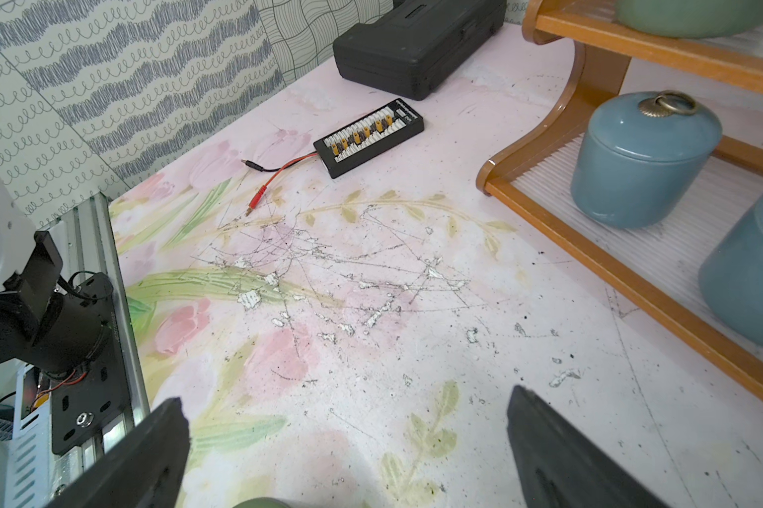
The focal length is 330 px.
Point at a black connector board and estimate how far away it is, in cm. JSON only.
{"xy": [368, 138], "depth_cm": 44.8}
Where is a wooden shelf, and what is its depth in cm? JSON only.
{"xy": [589, 81], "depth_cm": 32.5}
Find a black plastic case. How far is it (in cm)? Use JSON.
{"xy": [419, 50], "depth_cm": 45.9}
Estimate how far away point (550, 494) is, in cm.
7.8
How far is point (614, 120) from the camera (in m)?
0.25
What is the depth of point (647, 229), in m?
0.29
